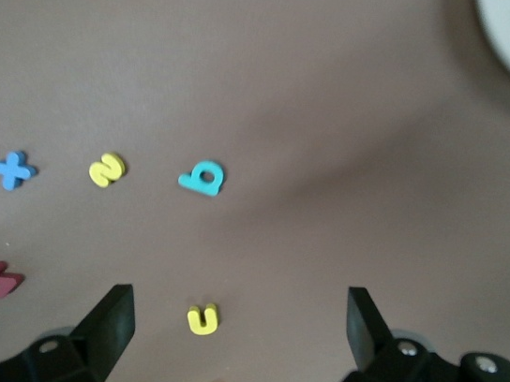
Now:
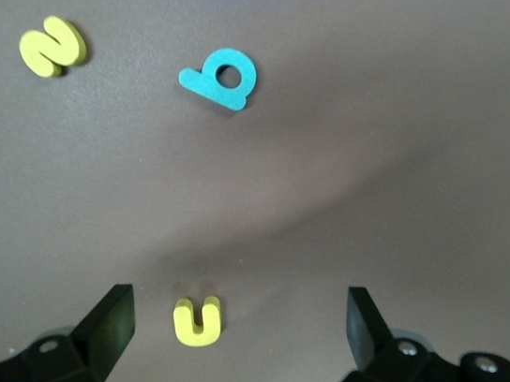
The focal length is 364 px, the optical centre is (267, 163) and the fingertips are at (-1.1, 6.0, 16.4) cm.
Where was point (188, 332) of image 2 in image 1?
[197, 326]
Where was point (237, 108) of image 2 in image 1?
[213, 194]
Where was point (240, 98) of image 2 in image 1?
[214, 188]
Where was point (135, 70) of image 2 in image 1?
[153, 178]
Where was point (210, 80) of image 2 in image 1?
[196, 179]
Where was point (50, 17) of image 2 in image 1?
[105, 154]
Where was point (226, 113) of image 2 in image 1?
[206, 197]
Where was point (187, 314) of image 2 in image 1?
[196, 315]
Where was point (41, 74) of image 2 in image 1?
[101, 185]
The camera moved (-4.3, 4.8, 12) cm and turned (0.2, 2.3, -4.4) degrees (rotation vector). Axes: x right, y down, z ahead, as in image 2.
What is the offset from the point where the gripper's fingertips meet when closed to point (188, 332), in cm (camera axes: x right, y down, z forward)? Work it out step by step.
In image 1: (197, 326)
Lens distortion: small, but there's too little parallax to triangulate reliably
Estimated depth ≈ 18.3 cm
Right of the camera = (x - centre x) × depth / focal length = (188 - 267) × 18.3 / 364 = -4.0 cm
Down from the camera = (y - centre y) × depth / focal length = (332 - 163) × 18.3 / 364 = 8.5 cm
From the fingertips = (right, down, depth) - fingertips = (-4.0, 8.5, 18.3) - (-1.1, 6.0, 16.4) = (-2.9, 2.5, 1.9) cm
Would the fingertips close on that exact spot? no
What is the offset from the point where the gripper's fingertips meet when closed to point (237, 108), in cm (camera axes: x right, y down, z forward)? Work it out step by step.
In image 1: (213, 194)
Lens distortion: small
Corrected for the turn = (213, 194) rotated by (-0.2, -2.3, 4.4) degrees = (196, 191)
Disparity in y = 191 - 108 = 83 px
Pixels from centre = 191 - 163 = 28 px
Depth = (focal length × move down - pixels from centre × move ahead) / disparity = (364 × 4.8 - 28 × 12) / 83 = (1747.2 - 336) / 83 = 1411.2 / 83 = 17.0 cm
Right of the camera = (x - centre x) × depth / focal length = (237 - 267) × 17.0 / 364 = -1.4 cm
Down from the camera = (y - centre y) × depth / focal length = (108 - 163) × 17.0 / 364 = -2.6 cm
From the fingertips = (right, down, depth) - fingertips = (-1.4, -2.6, 17.0) - (-1.1, 6.0, 16.4) = (-0.3, -8.6, 0.6) cm
Would the fingertips close on that exact spot? no
